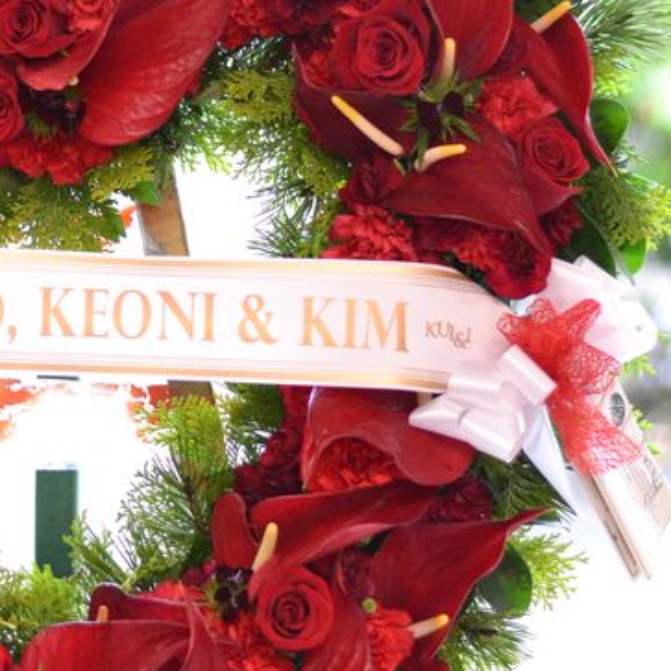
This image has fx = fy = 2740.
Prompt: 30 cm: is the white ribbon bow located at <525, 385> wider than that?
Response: No

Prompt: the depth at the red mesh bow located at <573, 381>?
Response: Approx. 151 cm

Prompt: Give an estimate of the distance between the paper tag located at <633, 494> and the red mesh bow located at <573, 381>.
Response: Approx. 9 cm

